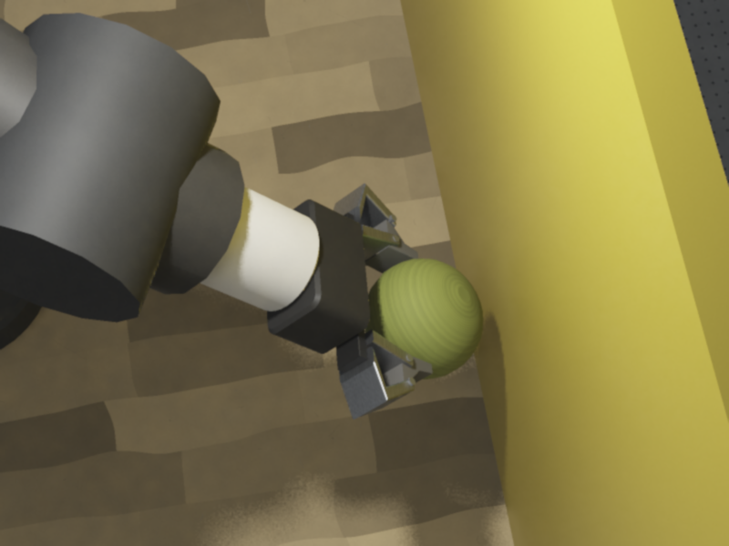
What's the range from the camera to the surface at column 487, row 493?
Its depth is about 96.7 cm.
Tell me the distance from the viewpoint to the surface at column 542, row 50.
59.1 cm or so.
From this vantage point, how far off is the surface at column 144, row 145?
Roughly 65.3 cm.
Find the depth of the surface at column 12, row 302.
98.9 cm from the camera.
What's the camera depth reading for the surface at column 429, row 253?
103.7 cm, roughly.
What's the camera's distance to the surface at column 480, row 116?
Looks like 79.4 cm.
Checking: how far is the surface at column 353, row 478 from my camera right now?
Roughly 97.2 cm from the viewpoint.
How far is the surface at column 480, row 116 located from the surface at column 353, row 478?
The distance is about 30.0 cm.
